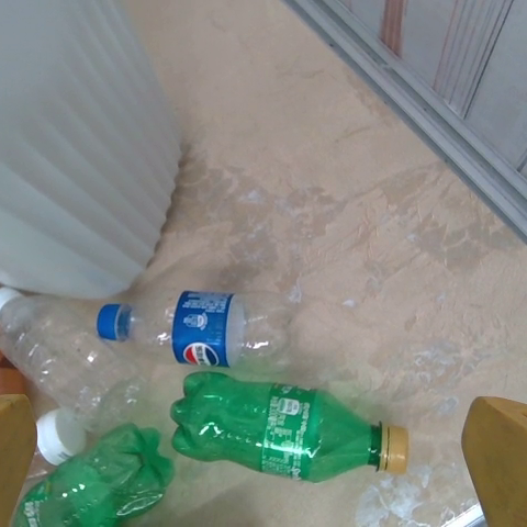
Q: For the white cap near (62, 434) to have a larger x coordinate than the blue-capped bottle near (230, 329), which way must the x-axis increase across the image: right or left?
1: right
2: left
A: 2
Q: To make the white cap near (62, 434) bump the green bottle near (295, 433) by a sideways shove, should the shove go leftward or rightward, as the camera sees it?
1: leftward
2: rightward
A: 2
